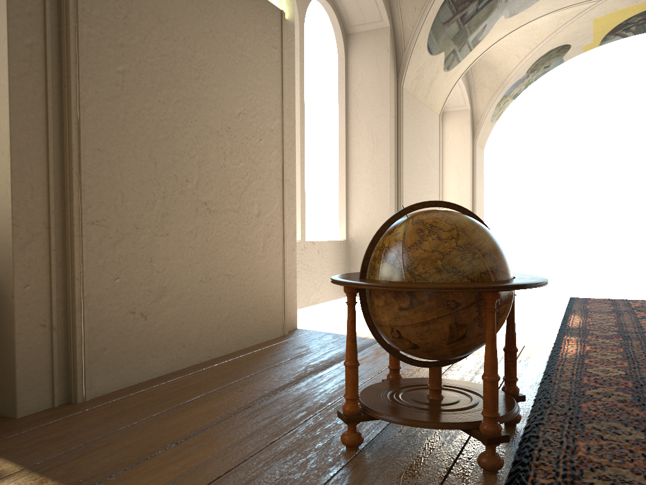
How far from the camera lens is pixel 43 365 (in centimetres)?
400

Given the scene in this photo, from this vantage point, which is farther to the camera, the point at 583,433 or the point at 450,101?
the point at 450,101

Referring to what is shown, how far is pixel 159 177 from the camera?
4.93 metres

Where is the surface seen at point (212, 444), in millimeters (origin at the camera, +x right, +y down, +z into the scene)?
(-658, 1131, 3322)

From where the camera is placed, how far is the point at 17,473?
2.93 m

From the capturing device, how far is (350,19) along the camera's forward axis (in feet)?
35.7

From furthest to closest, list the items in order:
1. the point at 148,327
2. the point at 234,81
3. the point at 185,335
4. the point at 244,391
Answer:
the point at 234,81, the point at 185,335, the point at 148,327, the point at 244,391

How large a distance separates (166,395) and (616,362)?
13.4 ft

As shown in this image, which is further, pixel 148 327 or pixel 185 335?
pixel 185 335

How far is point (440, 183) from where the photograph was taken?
45.8 feet

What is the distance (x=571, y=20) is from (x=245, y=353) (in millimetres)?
14086

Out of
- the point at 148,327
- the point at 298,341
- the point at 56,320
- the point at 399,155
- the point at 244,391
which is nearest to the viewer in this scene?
the point at 56,320

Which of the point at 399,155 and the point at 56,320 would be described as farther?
the point at 399,155

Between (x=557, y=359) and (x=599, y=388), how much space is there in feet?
3.28

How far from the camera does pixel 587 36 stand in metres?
16.8

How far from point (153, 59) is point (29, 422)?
121 inches

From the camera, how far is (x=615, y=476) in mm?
2797

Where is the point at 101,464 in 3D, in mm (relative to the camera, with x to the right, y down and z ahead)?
(-1201, 1144, 3038)

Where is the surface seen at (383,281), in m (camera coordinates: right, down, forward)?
(0.33, 0.15, 3.01)

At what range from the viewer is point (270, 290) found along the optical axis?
6644mm

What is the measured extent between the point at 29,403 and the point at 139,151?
2127 millimetres

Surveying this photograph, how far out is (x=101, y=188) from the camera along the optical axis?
434cm

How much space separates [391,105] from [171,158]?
669 centimetres
